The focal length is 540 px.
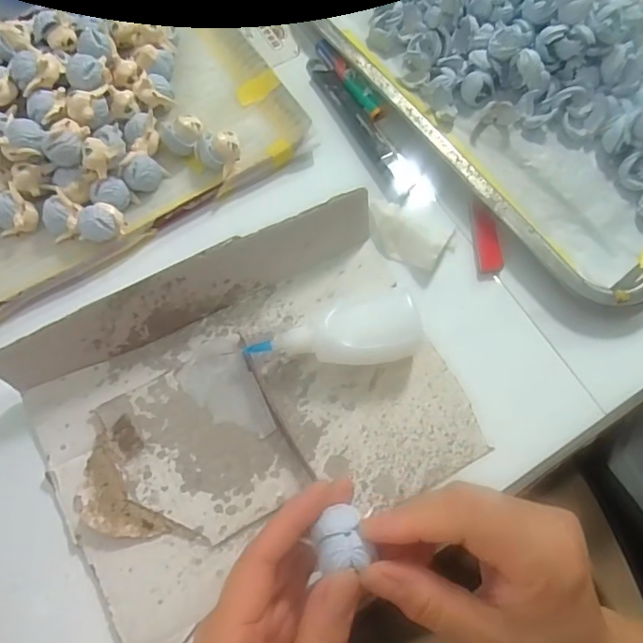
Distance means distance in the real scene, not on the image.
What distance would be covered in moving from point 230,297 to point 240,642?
0.19 metres

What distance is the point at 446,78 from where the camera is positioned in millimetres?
395

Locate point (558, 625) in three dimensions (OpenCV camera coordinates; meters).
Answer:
(0.092, 0.118, 0.209)

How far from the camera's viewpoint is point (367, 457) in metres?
0.32

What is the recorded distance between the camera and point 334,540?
22.9 centimetres

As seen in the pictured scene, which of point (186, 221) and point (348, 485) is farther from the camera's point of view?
point (186, 221)

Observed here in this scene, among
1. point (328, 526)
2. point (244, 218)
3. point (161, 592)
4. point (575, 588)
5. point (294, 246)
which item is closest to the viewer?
point (575, 588)

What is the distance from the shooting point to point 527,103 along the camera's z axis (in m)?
0.39

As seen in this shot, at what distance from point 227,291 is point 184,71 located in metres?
0.18

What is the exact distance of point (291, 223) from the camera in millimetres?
320

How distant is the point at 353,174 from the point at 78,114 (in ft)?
0.61

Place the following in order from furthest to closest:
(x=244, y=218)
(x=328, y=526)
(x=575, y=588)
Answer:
1. (x=244, y=218)
2. (x=328, y=526)
3. (x=575, y=588)

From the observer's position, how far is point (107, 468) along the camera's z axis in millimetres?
304

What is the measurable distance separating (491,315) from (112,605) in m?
0.28

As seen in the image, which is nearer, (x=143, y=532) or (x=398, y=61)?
(x=143, y=532)

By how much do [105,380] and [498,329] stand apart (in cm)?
25.3

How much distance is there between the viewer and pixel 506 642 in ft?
0.70

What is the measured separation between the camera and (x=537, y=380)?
0.35 meters

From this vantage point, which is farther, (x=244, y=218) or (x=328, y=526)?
(x=244, y=218)

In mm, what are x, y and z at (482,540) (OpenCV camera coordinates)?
(64, 87, 215)

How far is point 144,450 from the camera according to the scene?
0.31 metres

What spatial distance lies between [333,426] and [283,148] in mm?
191

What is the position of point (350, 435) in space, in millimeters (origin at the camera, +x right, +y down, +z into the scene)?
(17, 68, 321)
